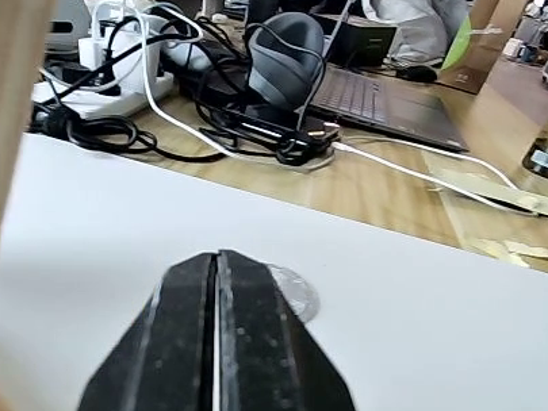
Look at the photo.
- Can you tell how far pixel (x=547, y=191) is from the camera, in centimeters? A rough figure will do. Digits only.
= 56
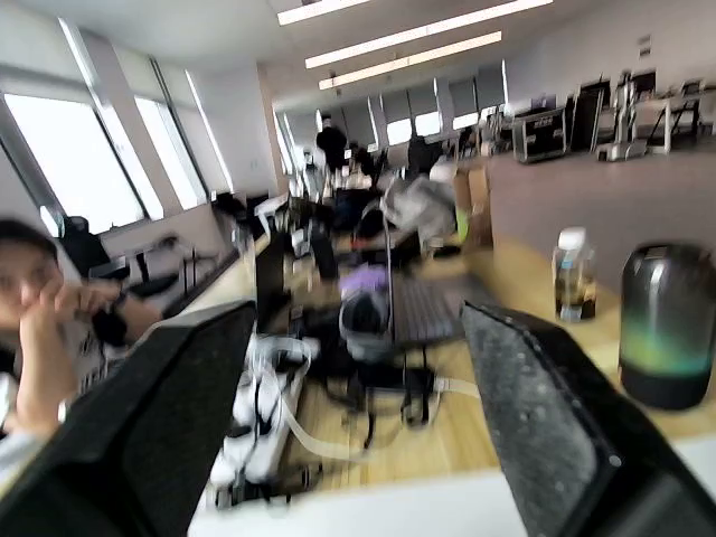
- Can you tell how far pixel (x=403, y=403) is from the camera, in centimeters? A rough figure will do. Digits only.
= 54
